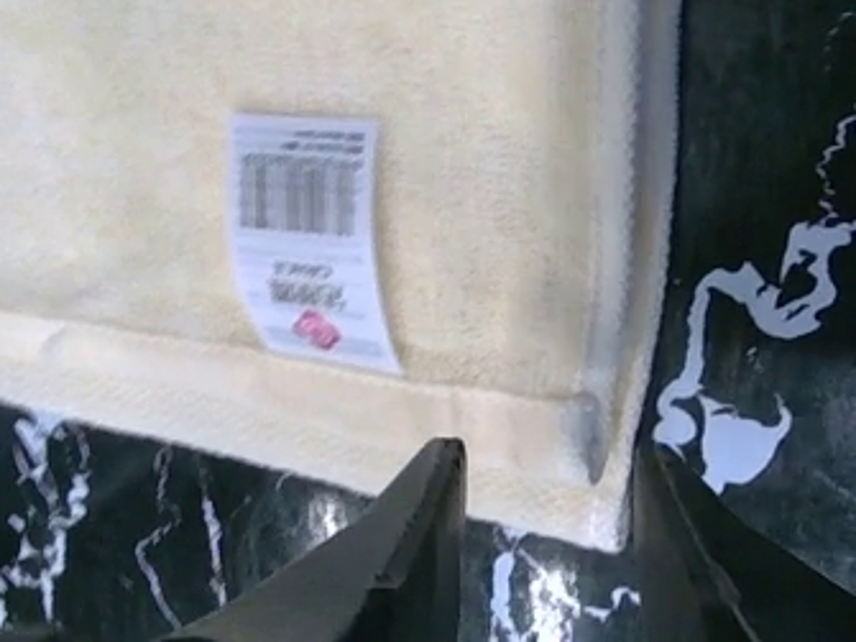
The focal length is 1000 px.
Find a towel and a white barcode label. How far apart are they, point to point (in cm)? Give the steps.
Towel: at (116, 3), depth ≈ 17.4 cm
White barcode label: at (302, 170), depth ≈ 17.2 cm
Difference in the image plane ≈ 4.5 cm
Depth difference = 17.4 - 17.2 = 0.2 cm
Total distance = √(difference in the image plane² + depth difference²) = √(4.5² + 0.2²) = 4.5 cm
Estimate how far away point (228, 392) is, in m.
0.201
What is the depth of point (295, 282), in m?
0.183
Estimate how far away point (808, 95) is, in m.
0.147
